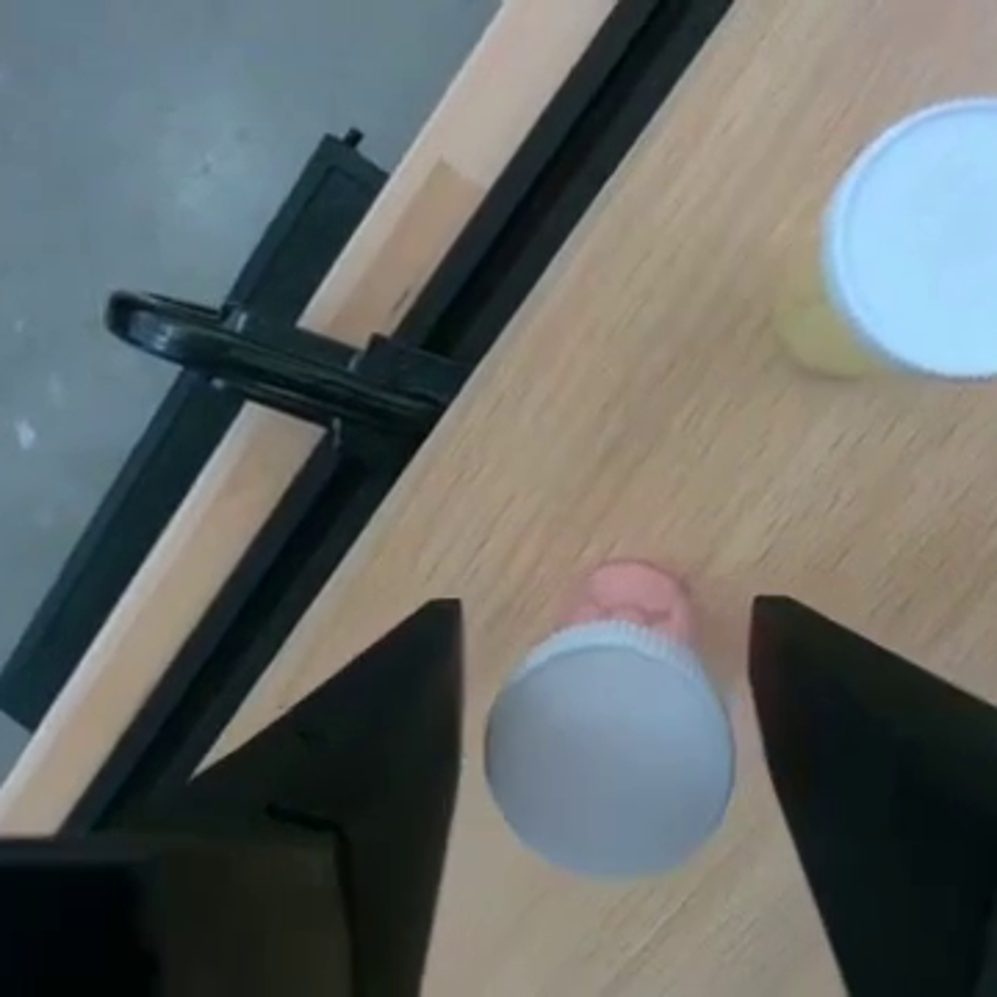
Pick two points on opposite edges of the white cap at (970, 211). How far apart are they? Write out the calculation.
Physical span: about 2.5 cm
Endpoints: (970, 101), (970, 375)
Span in pixels = 375 - 101 = 274 px
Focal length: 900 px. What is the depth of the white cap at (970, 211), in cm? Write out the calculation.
Distance from the camera = focal length * physical span / span in pixels = 900 * 2.5 / 274 = 8.2 cm
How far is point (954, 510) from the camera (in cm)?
14.4
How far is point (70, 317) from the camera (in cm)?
111.0
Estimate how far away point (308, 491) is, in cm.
18.5
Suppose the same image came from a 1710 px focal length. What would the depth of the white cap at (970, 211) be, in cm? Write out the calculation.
Distance from the camera = focal length * physical span / span in pixels = 1710 * 2.5 / 274 = 15.6 cm
